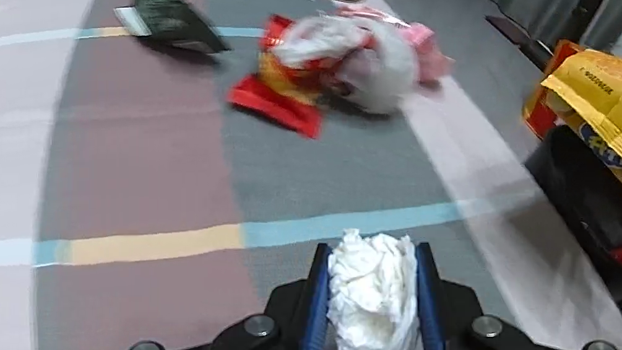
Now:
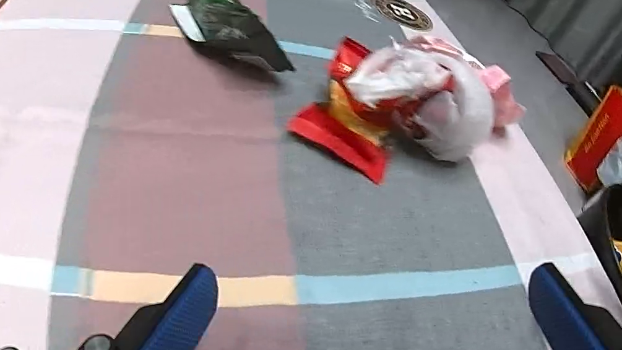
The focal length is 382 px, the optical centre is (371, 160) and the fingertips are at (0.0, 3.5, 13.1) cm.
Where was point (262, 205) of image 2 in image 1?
[209, 168]
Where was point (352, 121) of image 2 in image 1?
[285, 86]
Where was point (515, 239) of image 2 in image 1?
[453, 180]
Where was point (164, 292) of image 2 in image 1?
[131, 250]
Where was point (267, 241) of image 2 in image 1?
[216, 197]
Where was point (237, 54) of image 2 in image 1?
[179, 42]
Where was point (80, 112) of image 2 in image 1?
[45, 111]
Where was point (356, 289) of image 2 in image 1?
[299, 231]
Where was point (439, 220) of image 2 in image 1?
[374, 166]
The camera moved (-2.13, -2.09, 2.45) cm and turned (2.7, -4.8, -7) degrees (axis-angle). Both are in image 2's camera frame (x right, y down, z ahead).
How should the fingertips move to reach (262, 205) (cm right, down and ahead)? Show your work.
In image 1: (209, 168)
Lens distortion: too large to triangulate
Estimated depth ≈ 20.2 cm
Right of the camera ≈ -6.0 cm
Down from the camera ≈ 2.5 cm
Offset = (right, down, depth) − fingertips = (-6.0, 2.5, 20.2) − (0.0, 3.5, 13.1) = (-6.0, -1.0, 7.1) cm
Between the fingers? no
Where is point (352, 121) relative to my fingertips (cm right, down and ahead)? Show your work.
In image 1: (285, 86)
Lens distortion: too large to triangulate
Estimated depth ≈ 24.2 cm
Right of the camera = (x − centre x) × depth ÷ focal length = (352 − 371) × 24.2 ÷ 382 = -1.2 cm
Down from the camera = (y − centre y) × depth ÷ focal length = (121 − 160) × 24.2 ÷ 382 = -2.5 cm
Offset = (right, down, depth) − fingertips = (-1.2, -2.5, 24.2) − (0.0, 3.5, 13.1) = (-1.2, -6.0, 11.1) cm
Between the fingers? no
